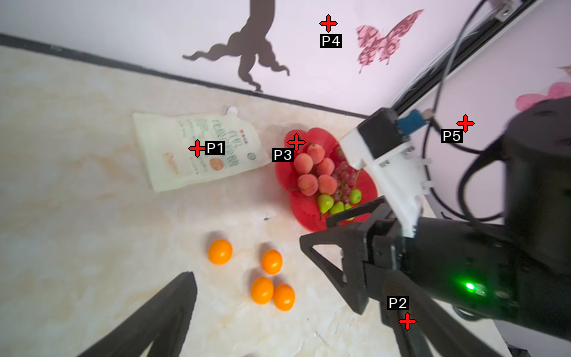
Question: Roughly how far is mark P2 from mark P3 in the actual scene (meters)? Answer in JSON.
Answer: {"answer_m": 0.372}

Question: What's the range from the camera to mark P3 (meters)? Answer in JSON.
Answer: {"answer_m": 0.433}

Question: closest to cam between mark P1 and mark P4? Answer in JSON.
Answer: {"answer": "mark P1"}

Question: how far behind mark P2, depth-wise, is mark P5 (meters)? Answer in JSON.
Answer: {"answer_m": 0.539}

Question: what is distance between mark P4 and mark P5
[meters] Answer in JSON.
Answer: {"answer_m": 0.516}

